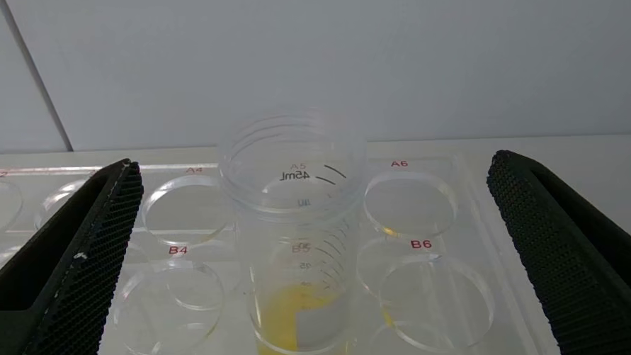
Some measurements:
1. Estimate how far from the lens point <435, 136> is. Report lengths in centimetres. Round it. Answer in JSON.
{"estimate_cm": 29}
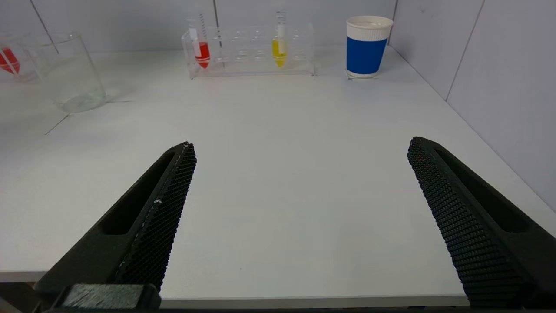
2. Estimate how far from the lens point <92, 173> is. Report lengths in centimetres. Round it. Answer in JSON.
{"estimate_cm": 33}
